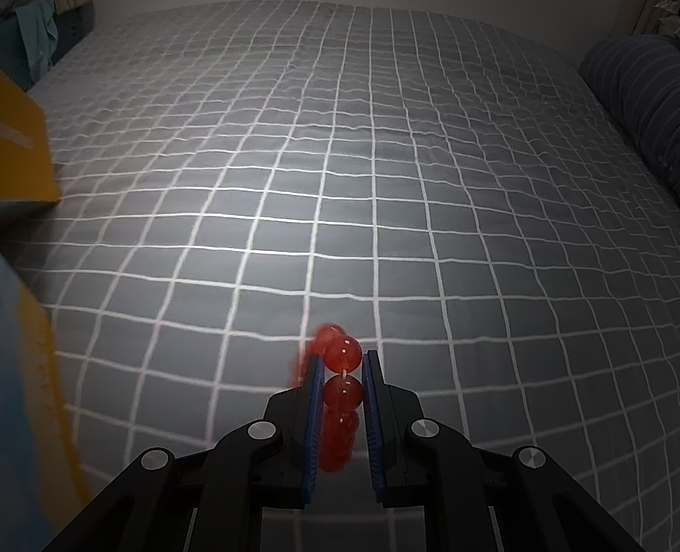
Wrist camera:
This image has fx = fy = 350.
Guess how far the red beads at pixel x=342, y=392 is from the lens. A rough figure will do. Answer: 11 centimetres.
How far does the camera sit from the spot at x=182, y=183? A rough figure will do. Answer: 31 centimetres.
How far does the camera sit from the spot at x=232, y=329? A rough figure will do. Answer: 22 centimetres.
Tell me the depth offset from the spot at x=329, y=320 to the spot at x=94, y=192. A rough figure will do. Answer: 7 centimetres.
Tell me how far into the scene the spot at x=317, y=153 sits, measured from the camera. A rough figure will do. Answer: 36 centimetres.
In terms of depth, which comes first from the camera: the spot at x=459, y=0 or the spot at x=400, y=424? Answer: The spot at x=400, y=424.
